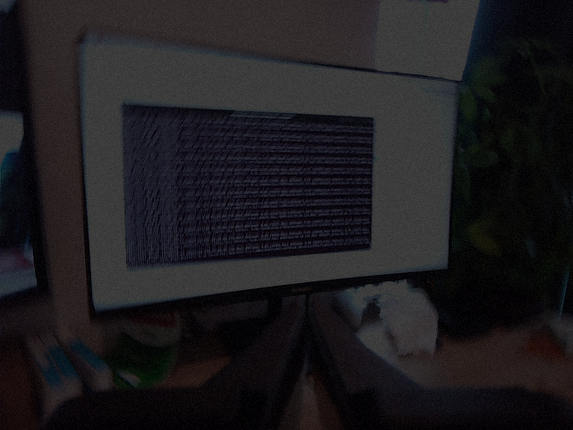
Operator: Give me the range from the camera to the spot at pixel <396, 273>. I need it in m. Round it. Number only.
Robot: 0.66
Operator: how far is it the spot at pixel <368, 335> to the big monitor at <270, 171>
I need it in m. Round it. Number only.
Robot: 0.34
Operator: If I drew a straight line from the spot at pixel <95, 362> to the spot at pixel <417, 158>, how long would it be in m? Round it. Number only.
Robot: 0.54
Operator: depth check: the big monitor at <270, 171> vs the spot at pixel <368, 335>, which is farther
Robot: spot at pixel <368, 335>
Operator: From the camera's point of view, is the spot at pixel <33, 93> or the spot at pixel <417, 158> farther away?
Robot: spot at pixel <417, 158>
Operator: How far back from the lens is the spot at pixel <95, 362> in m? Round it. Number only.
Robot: 0.51
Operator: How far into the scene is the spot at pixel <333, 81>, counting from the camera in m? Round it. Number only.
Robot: 0.57
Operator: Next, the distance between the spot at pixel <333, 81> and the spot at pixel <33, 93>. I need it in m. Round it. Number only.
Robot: 0.38
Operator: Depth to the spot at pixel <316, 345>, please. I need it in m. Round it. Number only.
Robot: 0.11
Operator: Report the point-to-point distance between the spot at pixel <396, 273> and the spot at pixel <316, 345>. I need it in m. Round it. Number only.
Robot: 0.57
